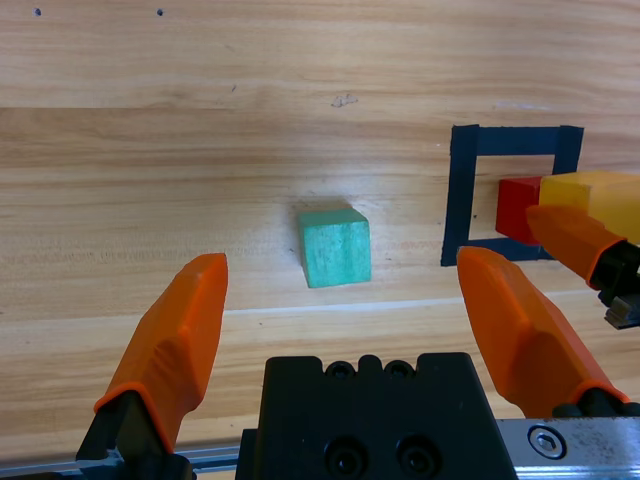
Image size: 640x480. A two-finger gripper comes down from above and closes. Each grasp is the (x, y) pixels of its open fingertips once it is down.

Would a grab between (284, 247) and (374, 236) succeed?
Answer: Yes

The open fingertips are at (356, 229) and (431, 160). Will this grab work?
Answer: No

